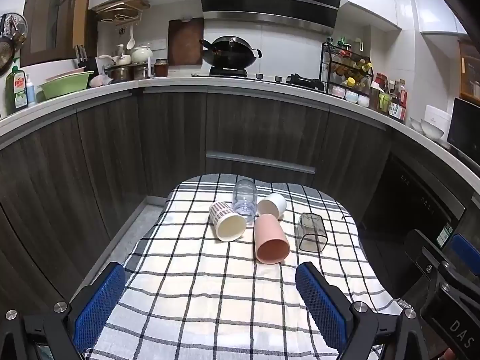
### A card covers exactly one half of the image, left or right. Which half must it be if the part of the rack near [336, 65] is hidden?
right

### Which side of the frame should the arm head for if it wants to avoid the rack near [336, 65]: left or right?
left

